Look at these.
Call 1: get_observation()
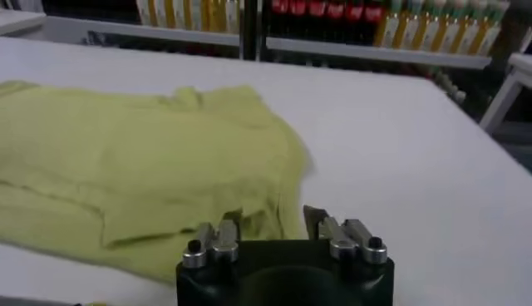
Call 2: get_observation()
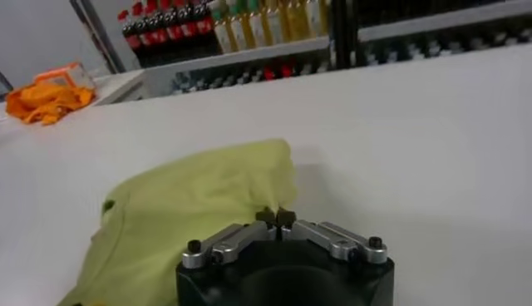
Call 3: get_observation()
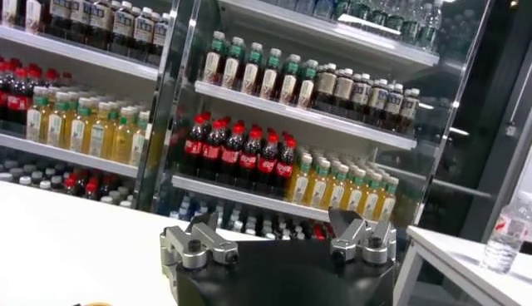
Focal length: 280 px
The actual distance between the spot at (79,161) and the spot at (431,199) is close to 205.8 cm.
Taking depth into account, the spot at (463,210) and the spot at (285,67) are 173.6 cm apart.
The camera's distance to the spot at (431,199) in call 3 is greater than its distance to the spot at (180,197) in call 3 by 77.8 cm.
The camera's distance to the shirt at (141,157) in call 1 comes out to 36.2 cm.
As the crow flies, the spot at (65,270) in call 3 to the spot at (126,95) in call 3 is 112.0 cm.
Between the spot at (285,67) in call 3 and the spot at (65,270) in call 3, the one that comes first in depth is the spot at (65,270) in call 3.
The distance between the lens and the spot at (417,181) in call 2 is 29.3 cm.
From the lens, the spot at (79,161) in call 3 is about 96.9 cm away.
